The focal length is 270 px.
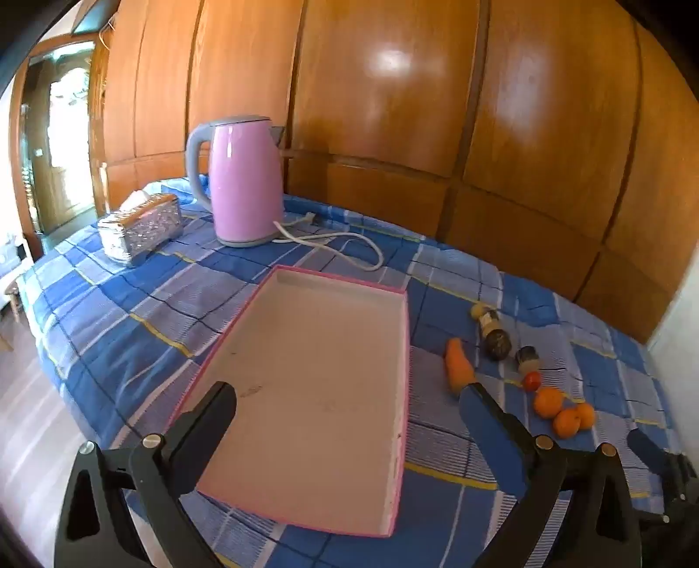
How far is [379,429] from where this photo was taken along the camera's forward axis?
0.757ft

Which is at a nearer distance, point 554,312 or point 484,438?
point 484,438

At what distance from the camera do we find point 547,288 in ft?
1.653

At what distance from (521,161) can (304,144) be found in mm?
470

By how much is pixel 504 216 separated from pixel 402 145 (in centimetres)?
25.6

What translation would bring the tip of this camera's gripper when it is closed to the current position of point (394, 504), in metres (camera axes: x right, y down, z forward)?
(0.034, 0.108, 0.019)

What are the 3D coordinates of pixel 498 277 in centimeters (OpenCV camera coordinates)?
(29.9, -5.3, 46.9)

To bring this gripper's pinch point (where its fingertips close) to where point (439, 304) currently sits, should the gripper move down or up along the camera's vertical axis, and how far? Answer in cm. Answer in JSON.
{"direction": "up", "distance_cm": 3.4}

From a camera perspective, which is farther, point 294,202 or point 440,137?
point 294,202

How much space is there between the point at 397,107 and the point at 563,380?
0.566 metres

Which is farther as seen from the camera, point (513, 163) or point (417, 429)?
point (513, 163)

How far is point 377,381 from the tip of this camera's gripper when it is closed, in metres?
0.156

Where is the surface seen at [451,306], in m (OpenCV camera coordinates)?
(0.169, 0.003, 0.411)

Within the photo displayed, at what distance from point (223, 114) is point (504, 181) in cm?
70.9

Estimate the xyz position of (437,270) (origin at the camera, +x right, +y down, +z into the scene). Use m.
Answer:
(0.166, -0.062, 0.475)

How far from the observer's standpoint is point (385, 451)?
21.2 centimetres

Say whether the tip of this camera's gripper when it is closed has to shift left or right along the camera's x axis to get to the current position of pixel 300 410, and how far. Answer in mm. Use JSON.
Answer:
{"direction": "left", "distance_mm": 43}

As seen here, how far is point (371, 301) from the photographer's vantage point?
14.63 inches

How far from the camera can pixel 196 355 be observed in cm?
26.3

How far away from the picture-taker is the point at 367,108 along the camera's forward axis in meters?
0.442

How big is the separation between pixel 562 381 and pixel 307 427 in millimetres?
360

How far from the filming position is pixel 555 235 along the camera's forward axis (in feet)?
1.440

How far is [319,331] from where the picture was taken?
0.322 m

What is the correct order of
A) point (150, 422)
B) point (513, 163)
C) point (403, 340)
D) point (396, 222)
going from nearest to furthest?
point (150, 422), point (403, 340), point (513, 163), point (396, 222)

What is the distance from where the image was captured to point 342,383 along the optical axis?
0.268 meters

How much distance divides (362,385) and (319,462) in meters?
0.094

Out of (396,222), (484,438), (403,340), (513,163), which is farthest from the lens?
(396,222)
